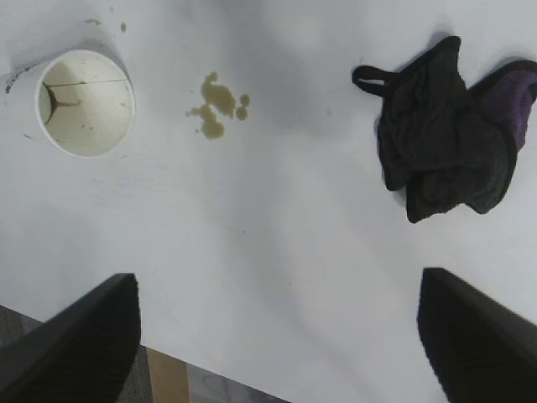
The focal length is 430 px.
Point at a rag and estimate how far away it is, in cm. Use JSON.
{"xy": [448, 147], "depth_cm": 24.3}
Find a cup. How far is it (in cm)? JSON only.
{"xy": [85, 102], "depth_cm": 35.4}
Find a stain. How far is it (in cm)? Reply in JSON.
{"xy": [216, 105], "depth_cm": 34.6}
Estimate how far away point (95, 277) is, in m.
0.457
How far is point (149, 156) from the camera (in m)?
0.388
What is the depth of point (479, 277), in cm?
29.4
